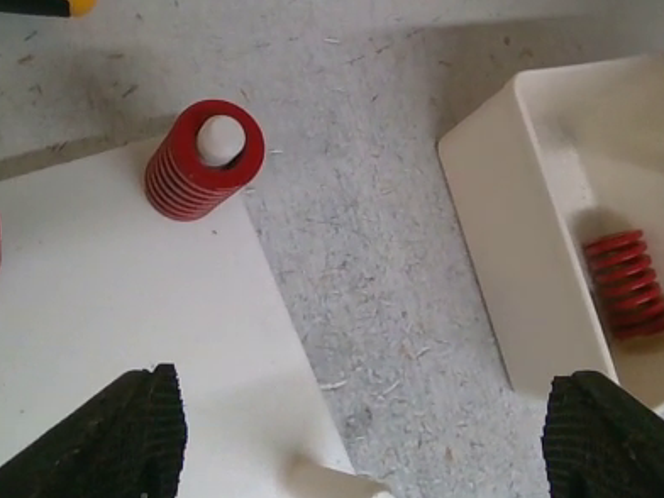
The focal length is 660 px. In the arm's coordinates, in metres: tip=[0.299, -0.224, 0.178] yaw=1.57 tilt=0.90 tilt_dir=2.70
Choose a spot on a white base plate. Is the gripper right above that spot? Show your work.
White base plate: at (107, 288)
Where the gripper would land: (155, 411)
Error right in the image ≈ -0.023 m
Error up in the image ≈ 0.040 m
Image right, in the arm's axes = (cos(yaw), sin(yaw)) = (cos(1.57), sin(1.57)) = (0.001, 1.000)
Image up, in the arm's axes = (-sin(yaw), cos(yaw)) = (-1.000, 0.001)
Move = error right × image right + error up × image up = -0.023 × (0.001, 1.000) + 0.040 × (-1.000, 0.001) = (-0.040, -0.023) m
Target = tip + move = (0.299, -0.224) + (-0.040, -0.023) = (0.259, -0.247) m
Distance to move = √((-0.040)² + (-0.023)²) = 0.046 m
Lined up (within 0.02 m)? 0.046 ≥ 0.02, so no
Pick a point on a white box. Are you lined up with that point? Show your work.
White box: at (569, 160)
Where the gripper would land: (155, 411)
Error right in the image ≈ 0.206 m
Error up in the image ≈ 0.130 m
Image right, in the arm's axes = (cos(yaw), sin(yaw)) = (cos(1.57), sin(1.57)) = (0.001, 1.000)
Image up, in the arm's axes = (-sin(yaw), cos(yaw)) = (-1.000, 0.001)
Move = error right × image right + error up × image up = 0.206 × (0.001, 1.000) + 0.130 × (-1.000, 0.001) = (-0.130, 0.206) m
Target = tip + move = (0.299, -0.224) + (-0.130, 0.206) = (0.169, -0.018) m
Distance to move = √((-0.130)² + 0.206²) = 0.244 m
Lined up (within 0.02 m)? 0.244 ≥ 0.02, so no
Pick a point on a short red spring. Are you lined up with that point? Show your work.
Short red spring: at (625, 280)
Where the gripper would land: (155, 411)
Error right in the image ≈ 0.220 m
Error up in the image ≈ 0.062 m
Image right, in the arm's axes = (cos(yaw), sin(yaw)) = (cos(1.57), sin(1.57)) = (0.001, 1.000)
Image up, in the arm's axes = (-sin(yaw), cos(yaw)) = (-1.000, 0.001)
Move = error right × image right + error up × image up = 0.220 × (0.001, 1.000) + 0.062 × (-1.000, 0.001) = (-0.062, 0.220) m
Target = tip + move = (0.299, -0.224) + (-0.062, 0.220) = (0.237, -0.004) m
Distance to move = √((-0.062)² + 0.220²) = 0.229 m
Lined up (within 0.02 m)? 0.229 ≥ 0.02, so no
